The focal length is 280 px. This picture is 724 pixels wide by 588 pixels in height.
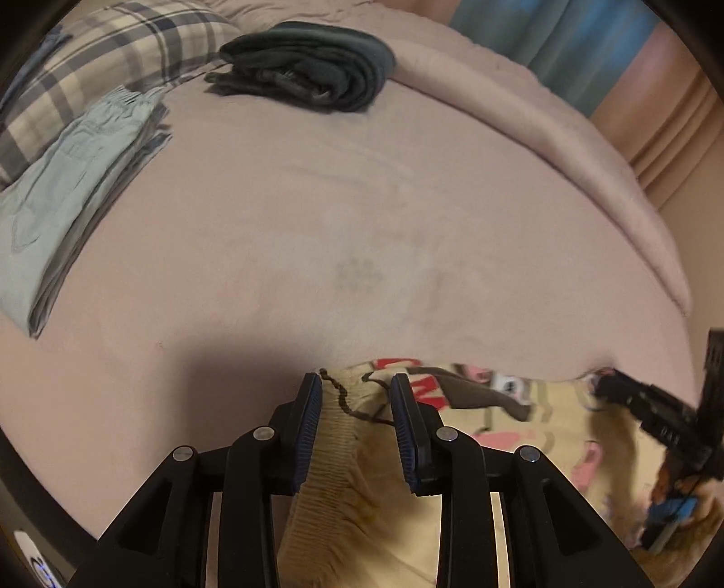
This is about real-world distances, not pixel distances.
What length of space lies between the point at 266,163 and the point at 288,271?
0.380 ft

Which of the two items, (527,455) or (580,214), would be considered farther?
(580,214)

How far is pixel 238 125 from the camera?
23.0 centimetres

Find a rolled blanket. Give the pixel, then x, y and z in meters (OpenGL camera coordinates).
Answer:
(542, 135), at (0.342, 0.329, -0.367)

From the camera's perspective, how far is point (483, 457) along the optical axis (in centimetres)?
6.5

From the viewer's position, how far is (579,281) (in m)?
0.264

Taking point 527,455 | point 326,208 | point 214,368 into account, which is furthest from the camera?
point 326,208

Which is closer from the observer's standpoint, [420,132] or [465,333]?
[465,333]

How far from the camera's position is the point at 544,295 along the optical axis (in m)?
0.229

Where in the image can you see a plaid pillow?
(112, 59)

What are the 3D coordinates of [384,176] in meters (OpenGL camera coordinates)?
(0.023, 0.126, -0.242)

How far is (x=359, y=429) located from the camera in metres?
0.123

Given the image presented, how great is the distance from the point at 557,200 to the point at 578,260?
134 millimetres

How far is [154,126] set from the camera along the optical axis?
0.174 metres

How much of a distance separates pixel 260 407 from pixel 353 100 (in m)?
0.305

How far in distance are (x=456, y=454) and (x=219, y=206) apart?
21.5 centimetres

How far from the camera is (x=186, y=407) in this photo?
128 millimetres

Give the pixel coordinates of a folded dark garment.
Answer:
(311, 64)

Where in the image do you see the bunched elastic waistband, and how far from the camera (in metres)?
[357, 406], 0.129 metres

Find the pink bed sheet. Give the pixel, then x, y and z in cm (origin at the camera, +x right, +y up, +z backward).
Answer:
(362, 203), at (0.2, 8.7, -21.9)

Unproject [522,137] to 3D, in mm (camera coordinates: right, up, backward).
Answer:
(305, 324, -386)

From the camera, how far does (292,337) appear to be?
16.1cm
